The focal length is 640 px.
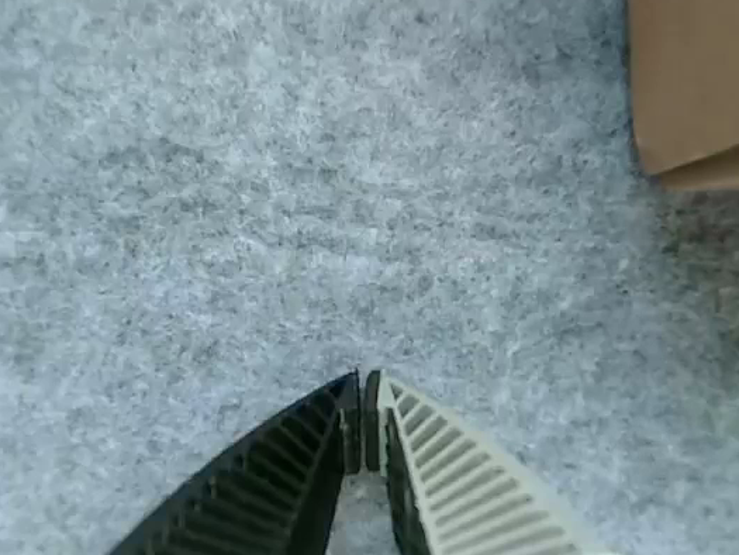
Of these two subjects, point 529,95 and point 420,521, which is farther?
point 529,95

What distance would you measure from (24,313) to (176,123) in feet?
0.147

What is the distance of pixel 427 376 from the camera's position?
115mm

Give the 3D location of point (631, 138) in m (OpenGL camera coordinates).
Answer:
(0.044, 0.023, -0.108)

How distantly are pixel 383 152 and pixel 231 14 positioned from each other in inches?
1.37

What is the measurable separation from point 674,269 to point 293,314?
0.220ft

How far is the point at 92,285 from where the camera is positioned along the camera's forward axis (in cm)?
11.7

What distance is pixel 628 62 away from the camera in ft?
0.353

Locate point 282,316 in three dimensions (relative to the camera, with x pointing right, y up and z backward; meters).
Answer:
(-0.016, -0.007, -0.115)

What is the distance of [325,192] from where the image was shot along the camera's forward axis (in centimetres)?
11.3

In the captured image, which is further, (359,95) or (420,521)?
(359,95)

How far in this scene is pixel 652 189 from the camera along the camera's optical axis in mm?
109

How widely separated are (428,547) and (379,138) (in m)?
0.066

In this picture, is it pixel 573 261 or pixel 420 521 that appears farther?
pixel 573 261

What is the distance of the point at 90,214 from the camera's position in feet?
0.379

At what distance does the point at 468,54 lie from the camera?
0.358 ft

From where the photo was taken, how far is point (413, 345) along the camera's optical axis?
0.375 feet

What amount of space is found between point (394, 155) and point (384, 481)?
5.8cm

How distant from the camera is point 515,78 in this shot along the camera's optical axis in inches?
4.29

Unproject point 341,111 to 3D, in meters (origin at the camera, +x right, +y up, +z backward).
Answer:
(-0.005, 0.029, -0.111)

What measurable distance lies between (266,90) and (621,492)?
0.095 m
